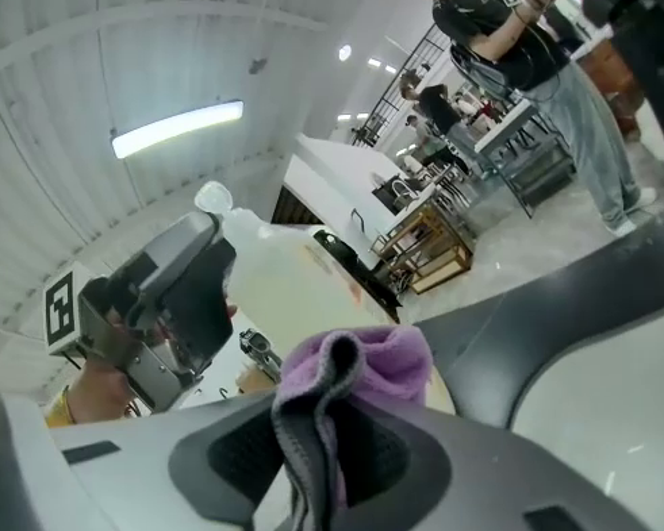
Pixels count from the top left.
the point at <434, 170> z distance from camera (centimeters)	339
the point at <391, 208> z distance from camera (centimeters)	300
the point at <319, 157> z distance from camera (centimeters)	264
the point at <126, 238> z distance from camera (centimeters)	159
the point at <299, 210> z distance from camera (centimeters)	460
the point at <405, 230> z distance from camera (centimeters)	198
